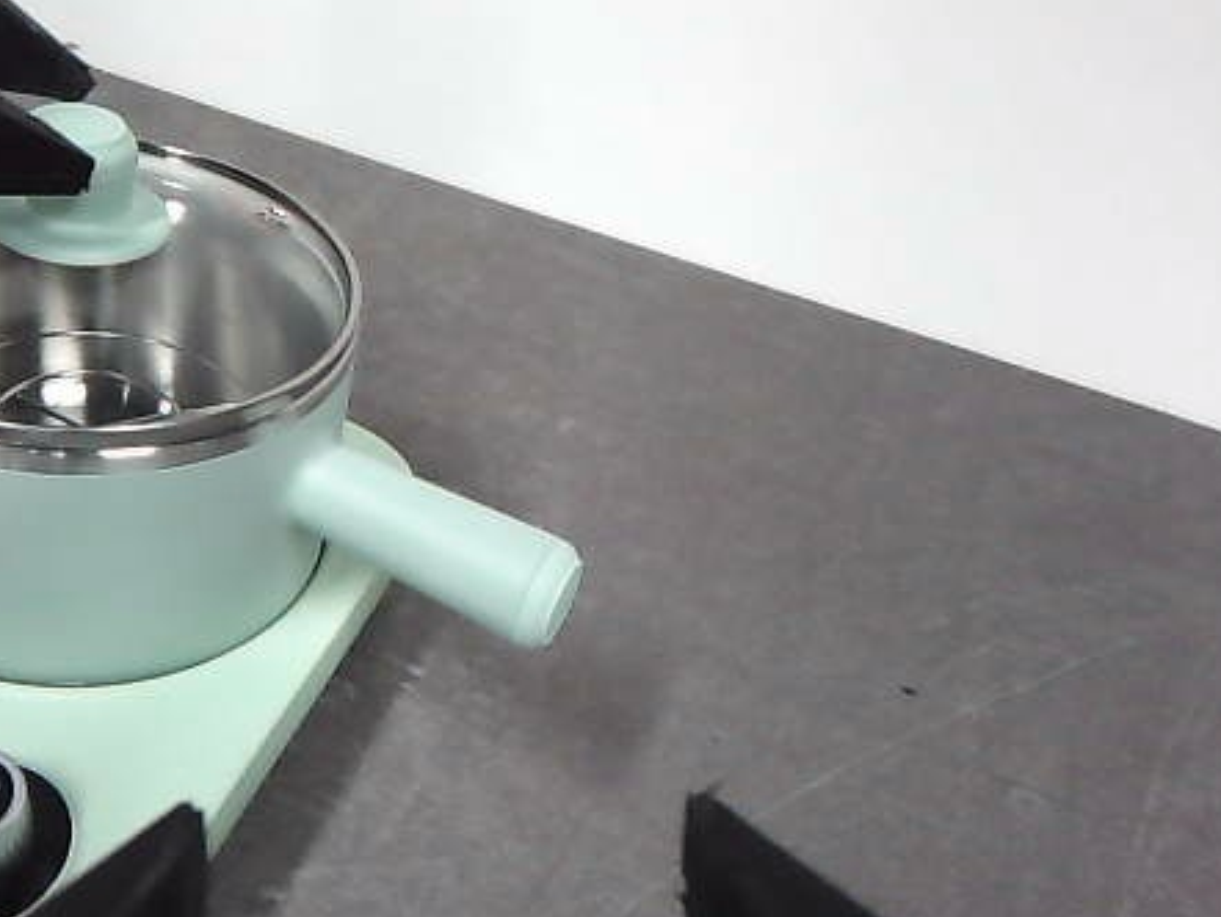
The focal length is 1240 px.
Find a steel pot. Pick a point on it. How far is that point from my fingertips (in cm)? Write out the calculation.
Where the fingertips would meet: at (451, 841), depth ≈ 12.3 cm
Steel pot: at (92, 476), depth ≈ 30.5 cm
Forward = object depth − fingertip depth = 30.5 − 12.3 = 18.2 cm
Right of the fingertips ≈ -8.6 cm
Down from the fingertips ≈ -4.6 cm
Total distance = √(forward² + right² + down²) = √(18.2² + (-8.6)² + (-4.6)²) = 20.6 cm
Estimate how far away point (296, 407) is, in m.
0.33
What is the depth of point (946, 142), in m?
0.65
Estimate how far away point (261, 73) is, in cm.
76.5
